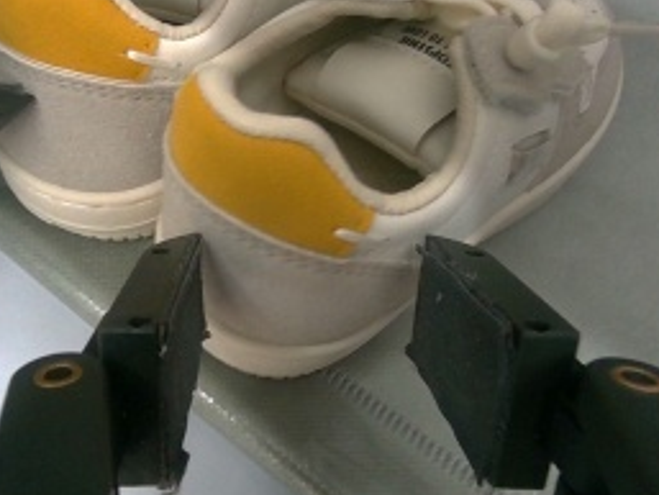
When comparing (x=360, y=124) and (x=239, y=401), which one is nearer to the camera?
(x=360, y=124)

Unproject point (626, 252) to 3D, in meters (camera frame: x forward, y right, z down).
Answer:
(0.173, 0.085, 0.002)

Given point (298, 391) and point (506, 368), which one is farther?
point (298, 391)

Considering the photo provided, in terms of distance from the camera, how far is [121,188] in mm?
128

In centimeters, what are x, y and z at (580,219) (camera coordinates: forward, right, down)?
(17.6, 7.4, -0.8)

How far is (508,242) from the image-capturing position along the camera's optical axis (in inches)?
6.62

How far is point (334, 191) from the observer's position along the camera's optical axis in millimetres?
80

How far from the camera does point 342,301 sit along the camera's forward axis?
3.76 inches

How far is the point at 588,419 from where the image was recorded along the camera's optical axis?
0.223ft

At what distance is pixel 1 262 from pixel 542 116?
5.34 inches

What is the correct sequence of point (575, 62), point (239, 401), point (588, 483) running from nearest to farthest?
point (588, 483) < point (575, 62) < point (239, 401)

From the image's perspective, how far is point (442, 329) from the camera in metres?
0.09

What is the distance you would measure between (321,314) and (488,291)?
28 millimetres

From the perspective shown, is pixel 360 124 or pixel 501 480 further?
pixel 360 124

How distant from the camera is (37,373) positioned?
62mm

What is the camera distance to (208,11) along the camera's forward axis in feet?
0.32

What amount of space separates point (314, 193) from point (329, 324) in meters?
0.03

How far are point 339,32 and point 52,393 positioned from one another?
0.08 m

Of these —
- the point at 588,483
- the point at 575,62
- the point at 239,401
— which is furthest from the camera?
the point at 239,401

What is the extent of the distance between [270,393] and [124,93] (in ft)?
0.25

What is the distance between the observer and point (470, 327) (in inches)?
3.20

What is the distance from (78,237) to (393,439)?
0.10 meters

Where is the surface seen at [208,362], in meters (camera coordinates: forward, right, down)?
(0.132, -0.029, 0.028)
